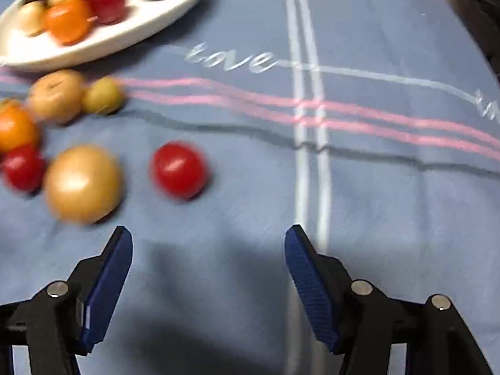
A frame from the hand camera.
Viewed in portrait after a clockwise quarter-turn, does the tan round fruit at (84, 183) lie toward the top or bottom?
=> Top.
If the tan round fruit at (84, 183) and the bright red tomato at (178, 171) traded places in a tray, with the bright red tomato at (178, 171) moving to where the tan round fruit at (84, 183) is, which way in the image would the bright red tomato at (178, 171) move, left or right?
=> Left.
